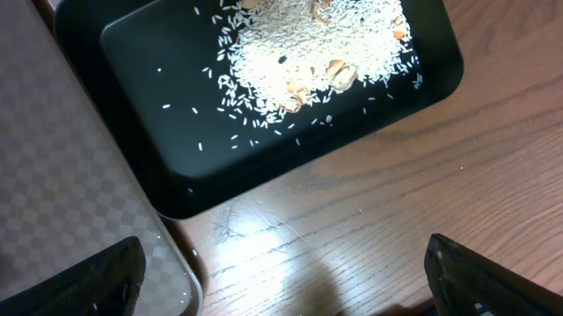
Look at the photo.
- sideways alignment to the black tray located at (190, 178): left 8.4 centimetres
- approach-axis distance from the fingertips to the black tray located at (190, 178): 16.2 centimetres
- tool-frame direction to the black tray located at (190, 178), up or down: down
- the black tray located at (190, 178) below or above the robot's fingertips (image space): above
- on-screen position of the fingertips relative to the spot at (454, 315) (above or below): above
